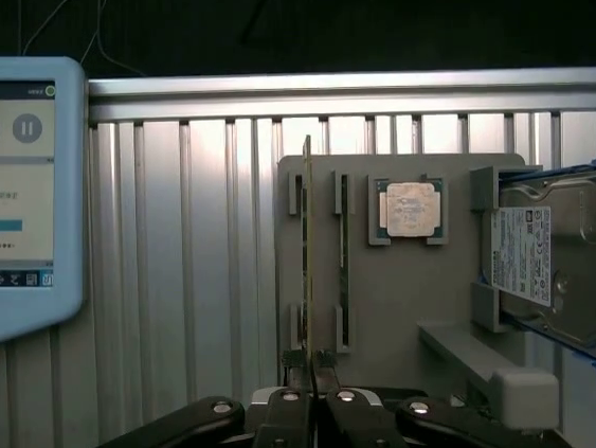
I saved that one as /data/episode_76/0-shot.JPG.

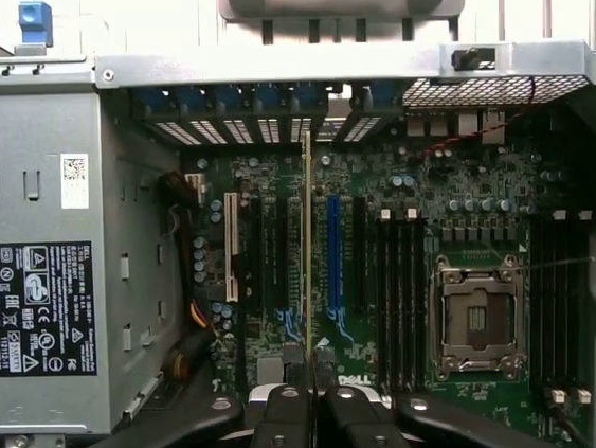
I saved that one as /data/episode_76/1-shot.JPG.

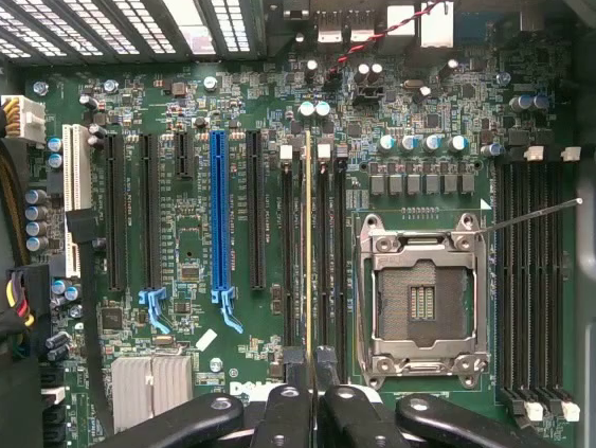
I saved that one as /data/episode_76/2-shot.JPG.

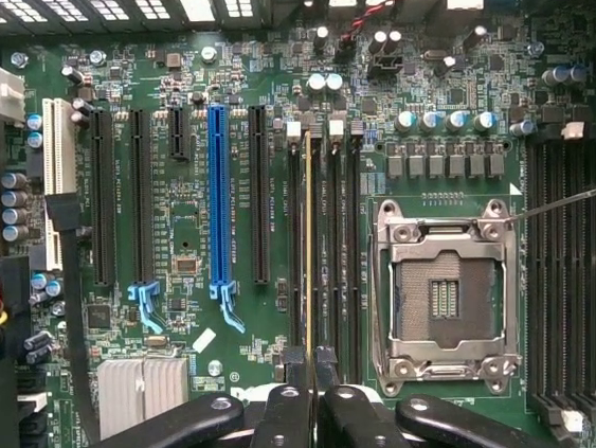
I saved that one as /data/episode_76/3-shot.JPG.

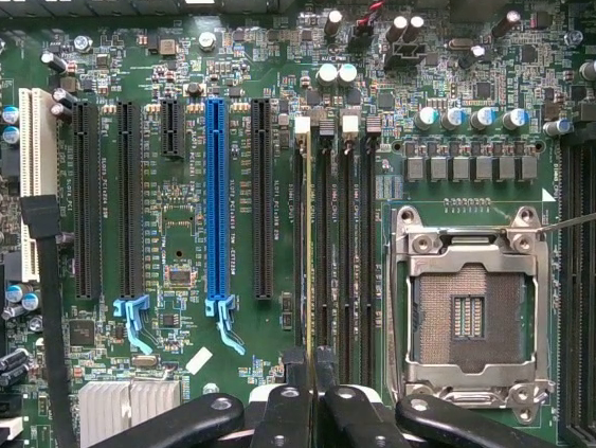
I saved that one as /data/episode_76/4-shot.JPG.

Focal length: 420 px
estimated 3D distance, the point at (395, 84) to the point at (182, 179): 110 mm
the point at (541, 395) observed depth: 199 mm
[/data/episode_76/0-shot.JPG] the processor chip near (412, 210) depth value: 338 mm
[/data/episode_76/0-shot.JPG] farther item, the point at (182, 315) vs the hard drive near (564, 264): the point at (182, 315)
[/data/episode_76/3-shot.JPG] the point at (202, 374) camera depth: 218 mm
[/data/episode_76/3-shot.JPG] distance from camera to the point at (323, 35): 204 mm
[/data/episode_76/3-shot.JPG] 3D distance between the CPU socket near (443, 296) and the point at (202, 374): 132 mm
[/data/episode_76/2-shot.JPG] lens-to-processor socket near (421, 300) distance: 244 mm
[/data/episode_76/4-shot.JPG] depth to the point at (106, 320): 196 mm
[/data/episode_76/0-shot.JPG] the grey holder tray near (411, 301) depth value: 354 mm
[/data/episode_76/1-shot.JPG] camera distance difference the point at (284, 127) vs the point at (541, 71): 77 mm
